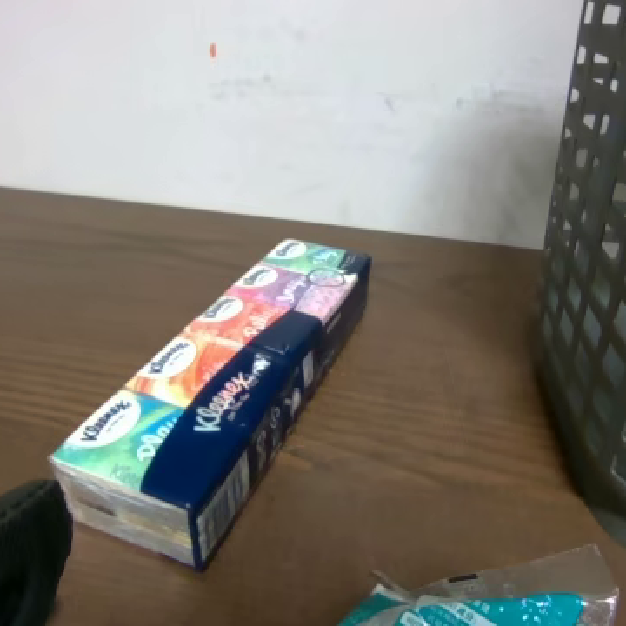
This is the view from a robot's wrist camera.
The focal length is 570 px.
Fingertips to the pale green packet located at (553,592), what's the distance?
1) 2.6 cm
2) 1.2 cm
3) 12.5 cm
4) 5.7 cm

3

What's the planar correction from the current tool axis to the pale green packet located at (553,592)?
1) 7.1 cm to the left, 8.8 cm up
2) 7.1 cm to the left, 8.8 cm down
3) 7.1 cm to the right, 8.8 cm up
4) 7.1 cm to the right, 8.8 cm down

4

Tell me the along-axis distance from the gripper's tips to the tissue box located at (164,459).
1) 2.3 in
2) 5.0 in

2

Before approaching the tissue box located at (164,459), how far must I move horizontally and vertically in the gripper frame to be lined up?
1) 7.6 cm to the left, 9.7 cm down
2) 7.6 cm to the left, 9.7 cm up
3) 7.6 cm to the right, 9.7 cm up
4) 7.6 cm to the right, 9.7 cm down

1

